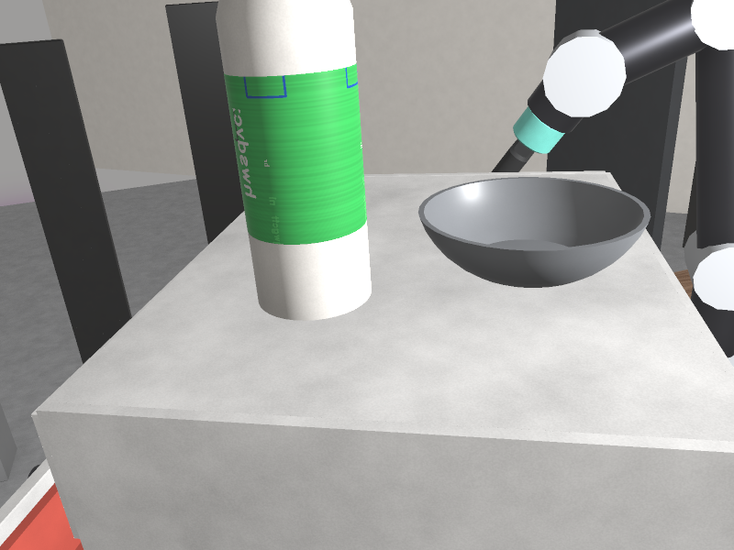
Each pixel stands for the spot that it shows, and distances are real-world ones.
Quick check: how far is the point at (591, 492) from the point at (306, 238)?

157 millimeters

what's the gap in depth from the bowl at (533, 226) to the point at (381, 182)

137 millimeters

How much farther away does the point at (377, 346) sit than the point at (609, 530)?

53 millimeters

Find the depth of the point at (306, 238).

289 millimeters

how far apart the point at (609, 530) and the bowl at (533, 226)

193 millimeters

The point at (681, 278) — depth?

1245 millimeters

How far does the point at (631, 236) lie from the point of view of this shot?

290 millimeters

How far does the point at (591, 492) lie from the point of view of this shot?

222 millimeters

